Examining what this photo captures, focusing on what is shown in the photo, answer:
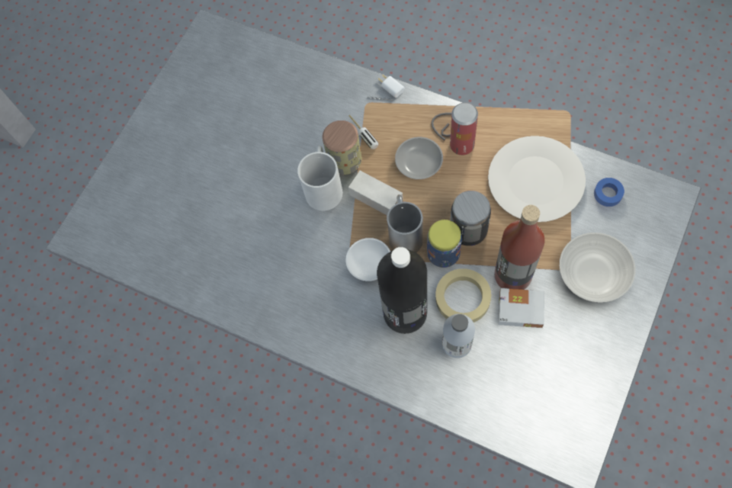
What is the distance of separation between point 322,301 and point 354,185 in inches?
9.91

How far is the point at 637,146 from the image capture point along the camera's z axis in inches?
105.40

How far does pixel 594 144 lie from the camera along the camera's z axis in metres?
2.69

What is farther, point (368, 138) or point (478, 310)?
point (368, 138)

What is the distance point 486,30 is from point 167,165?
1529 mm

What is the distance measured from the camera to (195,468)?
7.800 ft

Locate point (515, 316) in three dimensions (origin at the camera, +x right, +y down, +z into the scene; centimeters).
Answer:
(29.0, 14.1, 157.1)

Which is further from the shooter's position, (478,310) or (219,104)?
(219,104)

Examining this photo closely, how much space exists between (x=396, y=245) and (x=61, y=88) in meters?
1.83

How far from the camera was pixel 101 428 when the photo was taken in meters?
2.44

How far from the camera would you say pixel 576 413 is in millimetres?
1518

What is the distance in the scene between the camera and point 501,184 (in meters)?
1.70

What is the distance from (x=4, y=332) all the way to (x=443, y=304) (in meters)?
1.65

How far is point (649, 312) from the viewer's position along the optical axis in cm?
158.2

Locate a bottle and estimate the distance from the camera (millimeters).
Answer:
(457, 335), 1468 millimeters

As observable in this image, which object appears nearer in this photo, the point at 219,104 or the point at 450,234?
the point at 450,234

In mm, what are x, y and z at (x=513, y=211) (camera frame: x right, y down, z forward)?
(304, -67, 1667)

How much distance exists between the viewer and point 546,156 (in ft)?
5.64
